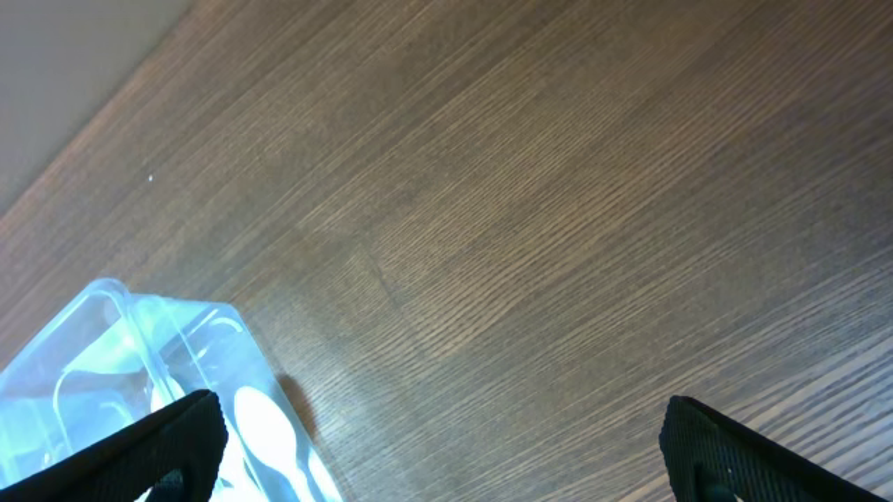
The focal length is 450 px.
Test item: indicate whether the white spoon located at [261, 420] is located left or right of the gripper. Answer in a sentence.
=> Horizontally, the white spoon located at [261, 420] is offset from the gripper to the left.
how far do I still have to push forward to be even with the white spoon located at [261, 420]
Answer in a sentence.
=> For the fingertips to be even with the white spoon located at [261, 420], the arm must advance 160 millimeters.
